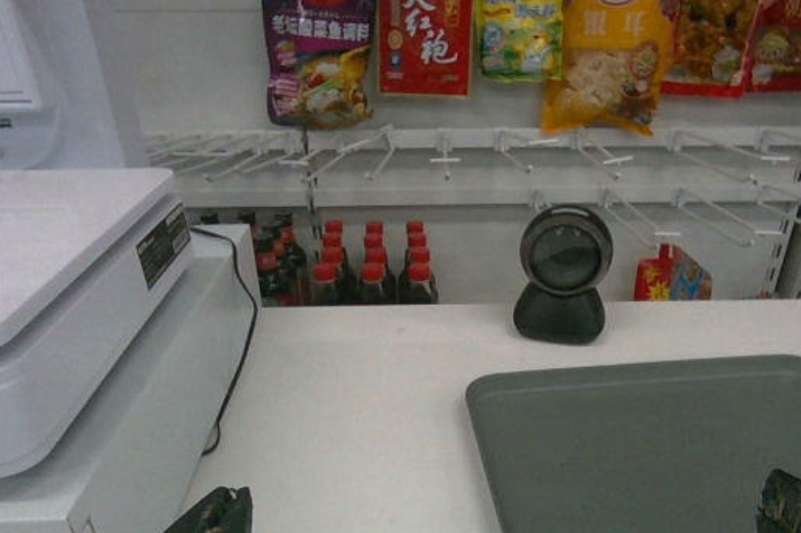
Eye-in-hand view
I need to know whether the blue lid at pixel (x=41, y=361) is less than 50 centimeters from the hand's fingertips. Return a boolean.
No blue lid in view
